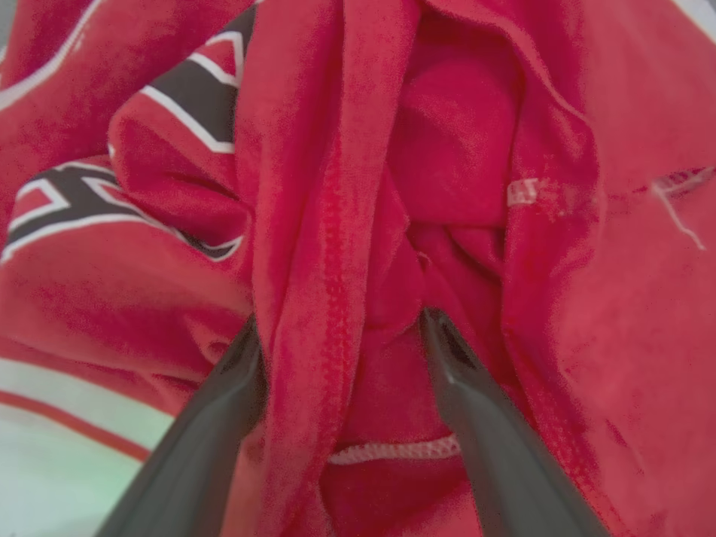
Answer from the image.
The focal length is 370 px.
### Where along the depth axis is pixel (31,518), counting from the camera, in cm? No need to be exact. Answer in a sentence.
Seen from the camera, pixel (31,518) lies at a depth of 10 cm.

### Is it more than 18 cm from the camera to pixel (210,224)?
no

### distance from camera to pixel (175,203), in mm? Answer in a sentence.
Measured from the camera, pixel (175,203) is 97 mm away.

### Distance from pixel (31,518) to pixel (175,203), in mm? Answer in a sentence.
The distance separating pixel (175,203) and pixel (31,518) is roughly 106 mm.

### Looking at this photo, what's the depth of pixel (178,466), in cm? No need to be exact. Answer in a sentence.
Relative to the camera, pixel (178,466) sits at a depth of 6 cm.

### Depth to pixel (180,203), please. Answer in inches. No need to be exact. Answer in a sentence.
From the viewpoint of this photo, pixel (180,203) is 4 in away.

